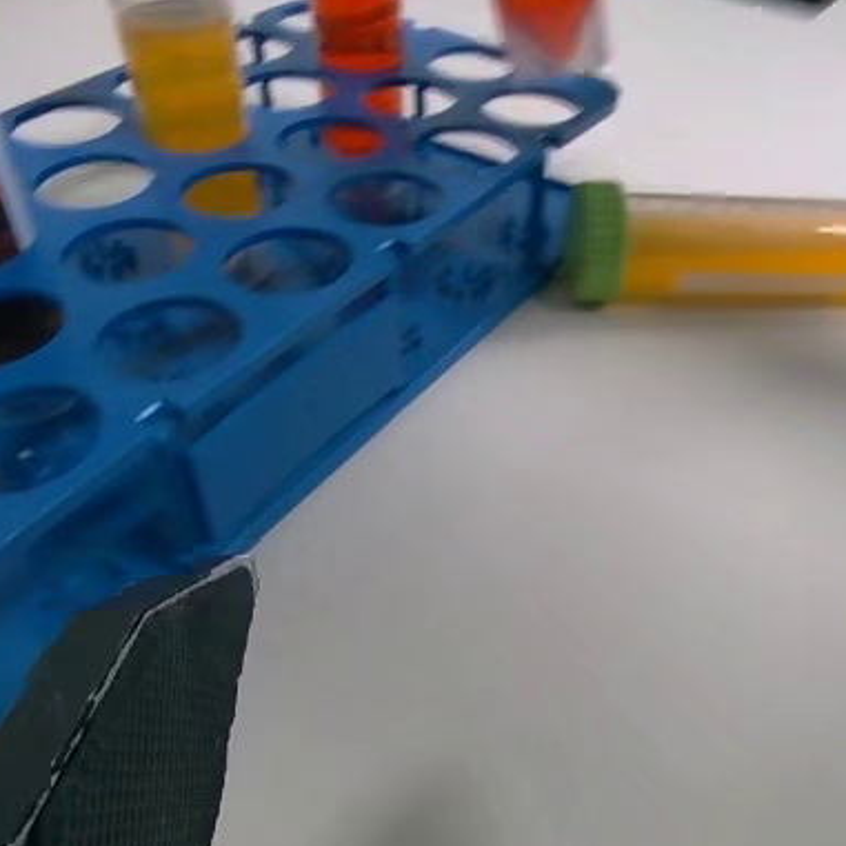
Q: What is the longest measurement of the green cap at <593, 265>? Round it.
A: ~0.03 m
